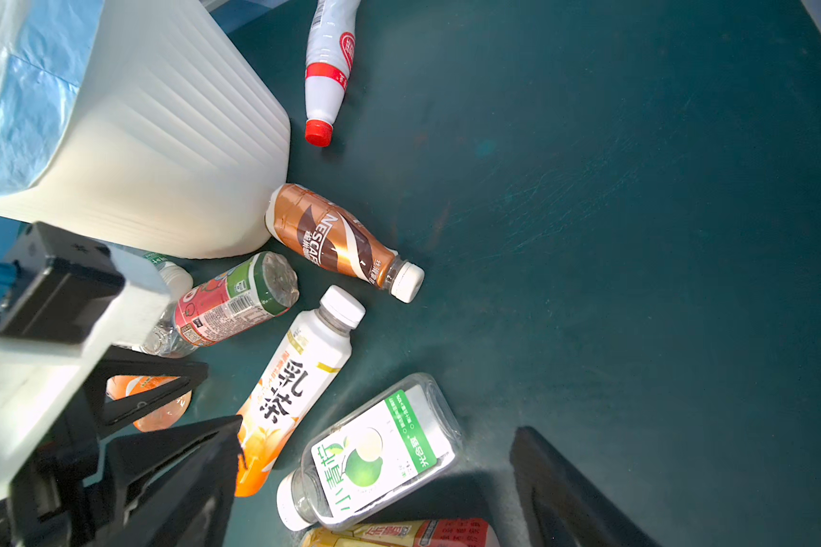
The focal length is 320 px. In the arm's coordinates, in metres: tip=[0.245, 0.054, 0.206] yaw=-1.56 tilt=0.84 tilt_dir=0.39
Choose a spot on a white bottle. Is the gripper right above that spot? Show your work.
White bottle: pixel (331, 38)
Spot straight below the gripper: (457, 394)
Offset right in the image ≈ -0.102 m
Offset up in the image ≈ 0.354 m
Image right, in the arm's axes = (cos(yaw), sin(yaw)) = (cos(-1.56), sin(-1.56)) = (0.011, -1.000)
Image up, in the arm's axes = (-sin(yaw), cos(yaw)) = (1.000, 0.011)
Move = offset right × image right + offset up × image up = -0.102 × (0.011, -1.000) + 0.354 × (1.000, 0.011) = (0.353, 0.106) m
Goal = tip + move = (0.245, 0.054) + (0.353, 0.106) = (0.598, 0.160) m
Distance to move = √(0.353² + 0.106²) = 0.369 m
Lined up (within 0.02 m)? 0.369 ≥ 0.02, so no
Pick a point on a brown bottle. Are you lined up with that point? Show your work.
Brown bottle: pixel (306, 220)
Spot straight below the gripper: (457, 394)
Offset right in the image ≈ -0.117 m
Offset up in the image ≈ 0.144 m
Image right, in the arm's axes = (cos(yaw), sin(yaw)) = (cos(-1.56), sin(-1.56)) = (0.011, -1.000)
Image up, in the arm's axes = (-sin(yaw), cos(yaw)) = (1.000, 0.011)
Move = offset right × image right + offset up × image up = -0.117 × (0.011, -1.000) + 0.144 × (1.000, 0.011) = (0.143, 0.119) m
Goal = tip + move = (0.245, 0.054) + (0.143, 0.119) = (0.388, 0.173) m
Distance to move = √(0.143² + 0.119²) = 0.186 m
Lined up (within 0.02 m)? 0.186 ≥ 0.02, so no
